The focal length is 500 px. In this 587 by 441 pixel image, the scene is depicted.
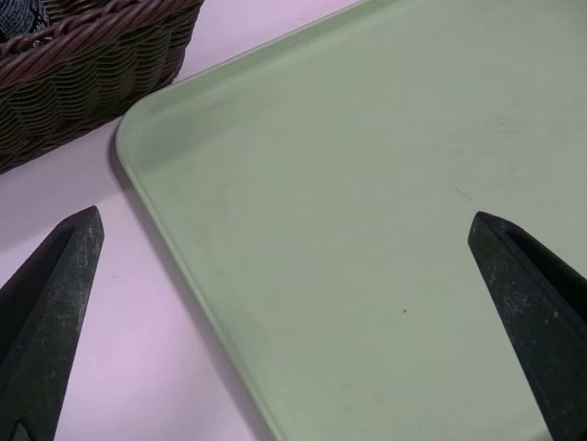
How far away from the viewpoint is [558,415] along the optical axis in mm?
92

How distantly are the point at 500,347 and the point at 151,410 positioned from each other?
0.174m

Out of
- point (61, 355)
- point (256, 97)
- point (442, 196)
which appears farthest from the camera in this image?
point (256, 97)

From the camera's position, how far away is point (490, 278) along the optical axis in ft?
0.388

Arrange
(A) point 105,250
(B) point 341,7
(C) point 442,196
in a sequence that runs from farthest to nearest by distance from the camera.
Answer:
(B) point 341,7 → (C) point 442,196 → (A) point 105,250

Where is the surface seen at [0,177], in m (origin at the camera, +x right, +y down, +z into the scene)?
(-0.175, -0.026, 0.280)

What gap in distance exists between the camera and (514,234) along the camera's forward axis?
0.113 metres

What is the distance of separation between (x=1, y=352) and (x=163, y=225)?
19.1cm

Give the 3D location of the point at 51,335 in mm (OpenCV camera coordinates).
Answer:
(-44, 21, 85)

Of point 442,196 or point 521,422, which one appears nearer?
point 521,422

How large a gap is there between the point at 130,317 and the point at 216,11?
0.224 m

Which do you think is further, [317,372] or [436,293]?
[436,293]

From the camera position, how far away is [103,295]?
25.4 centimetres

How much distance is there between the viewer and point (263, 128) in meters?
0.304

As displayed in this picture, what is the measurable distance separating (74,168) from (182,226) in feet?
0.260

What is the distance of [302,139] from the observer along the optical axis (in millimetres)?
302

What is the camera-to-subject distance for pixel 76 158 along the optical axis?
289 millimetres

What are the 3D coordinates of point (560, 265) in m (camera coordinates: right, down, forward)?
(0.052, 0.009, 0.102)

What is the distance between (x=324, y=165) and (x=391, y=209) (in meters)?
0.046

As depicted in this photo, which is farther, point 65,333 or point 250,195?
point 250,195

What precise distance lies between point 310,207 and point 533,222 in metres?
0.123

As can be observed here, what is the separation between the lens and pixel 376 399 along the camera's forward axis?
0.777ft

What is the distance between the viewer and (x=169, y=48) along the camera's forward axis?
0.265 m
